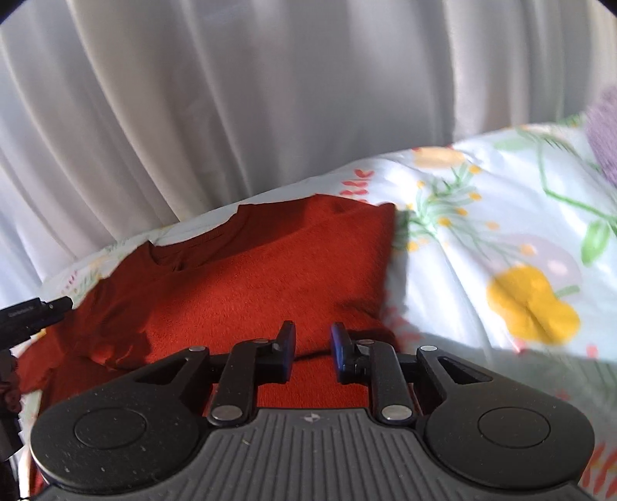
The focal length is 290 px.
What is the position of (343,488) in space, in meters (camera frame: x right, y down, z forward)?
(0.005, 0.038, 0.037)

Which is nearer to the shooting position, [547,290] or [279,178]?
[547,290]

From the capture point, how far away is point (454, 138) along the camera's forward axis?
0.388m

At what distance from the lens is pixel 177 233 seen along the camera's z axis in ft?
1.296

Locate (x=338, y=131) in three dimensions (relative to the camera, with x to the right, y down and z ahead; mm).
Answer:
(38, -197, 396)

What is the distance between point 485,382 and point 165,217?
0.536m

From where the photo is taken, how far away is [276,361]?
0.089 meters

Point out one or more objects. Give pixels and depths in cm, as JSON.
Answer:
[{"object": "red garment", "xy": [247, 285], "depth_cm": 23.5}, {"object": "floral sheet", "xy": [482, 239], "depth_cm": 20.7}]

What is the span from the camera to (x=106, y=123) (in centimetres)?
33.5

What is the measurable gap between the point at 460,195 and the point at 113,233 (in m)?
0.602

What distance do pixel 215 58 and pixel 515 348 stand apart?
447mm

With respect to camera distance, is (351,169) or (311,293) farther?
(351,169)

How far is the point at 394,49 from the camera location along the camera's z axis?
296 millimetres

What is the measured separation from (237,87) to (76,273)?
503 millimetres

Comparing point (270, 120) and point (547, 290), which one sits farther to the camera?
point (270, 120)

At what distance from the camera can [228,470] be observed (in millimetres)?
40

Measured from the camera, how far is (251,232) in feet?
1.048

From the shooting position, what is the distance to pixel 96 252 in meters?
0.486
